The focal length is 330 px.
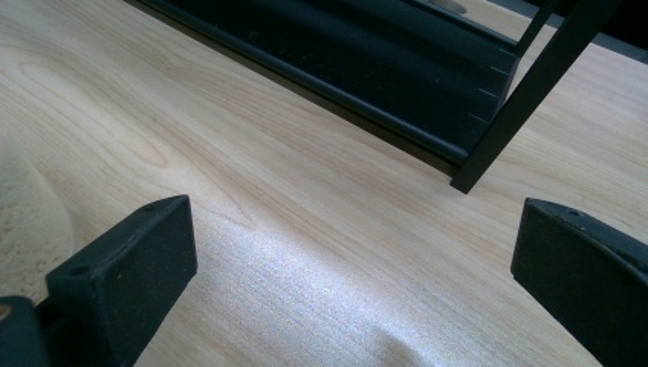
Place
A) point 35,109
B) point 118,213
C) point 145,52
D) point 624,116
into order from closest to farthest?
point 118,213
point 35,109
point 145,52
point 624,116

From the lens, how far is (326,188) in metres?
0.167

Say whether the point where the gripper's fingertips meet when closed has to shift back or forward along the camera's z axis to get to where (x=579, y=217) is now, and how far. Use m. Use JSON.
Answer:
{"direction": "back", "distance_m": 0.037}

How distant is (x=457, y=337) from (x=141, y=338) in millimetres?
112

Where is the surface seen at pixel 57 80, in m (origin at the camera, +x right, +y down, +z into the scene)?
(-0.150, -0.058, 0.186)

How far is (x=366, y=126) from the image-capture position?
206 mm

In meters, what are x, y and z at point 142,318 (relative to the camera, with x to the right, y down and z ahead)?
(-0.037, 0.028, 0.068)

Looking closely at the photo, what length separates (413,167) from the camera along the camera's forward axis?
19.0cm

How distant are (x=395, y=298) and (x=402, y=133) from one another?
0.101 meters

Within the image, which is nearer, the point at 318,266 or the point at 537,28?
the point at 318,266

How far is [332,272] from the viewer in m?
0.136

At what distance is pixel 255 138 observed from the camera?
0.595 ft

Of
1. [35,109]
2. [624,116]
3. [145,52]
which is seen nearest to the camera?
[35,109]

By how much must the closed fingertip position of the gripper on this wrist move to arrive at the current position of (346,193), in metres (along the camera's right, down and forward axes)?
(0.002, -0.001, 0.055)

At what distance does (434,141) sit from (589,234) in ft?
0.414

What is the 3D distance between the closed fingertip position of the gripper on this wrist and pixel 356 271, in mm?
41

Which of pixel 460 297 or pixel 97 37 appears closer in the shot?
pixel 460 297

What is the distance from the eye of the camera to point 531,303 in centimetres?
14.4

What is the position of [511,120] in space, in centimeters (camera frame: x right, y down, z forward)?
(8.7, -2.9, 15.3)

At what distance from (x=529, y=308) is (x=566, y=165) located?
5.15 inches

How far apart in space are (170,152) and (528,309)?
0.180 metres

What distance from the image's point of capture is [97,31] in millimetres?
225

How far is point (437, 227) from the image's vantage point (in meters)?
0.164

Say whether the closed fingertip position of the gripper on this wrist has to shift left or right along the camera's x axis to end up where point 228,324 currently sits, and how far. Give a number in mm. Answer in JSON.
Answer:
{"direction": "left", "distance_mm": 42}

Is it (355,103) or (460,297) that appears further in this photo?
(355,103)

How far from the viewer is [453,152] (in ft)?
0.607

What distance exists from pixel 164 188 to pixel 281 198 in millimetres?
53
